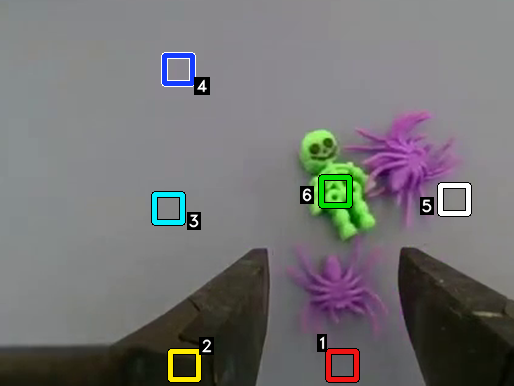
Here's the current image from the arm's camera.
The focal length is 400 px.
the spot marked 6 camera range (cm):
11.9
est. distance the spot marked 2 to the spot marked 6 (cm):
8.1
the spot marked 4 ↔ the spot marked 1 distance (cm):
11.3
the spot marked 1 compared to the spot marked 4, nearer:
spot marked 1
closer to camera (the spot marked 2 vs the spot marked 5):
spot marked 2
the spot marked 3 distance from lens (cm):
13.2
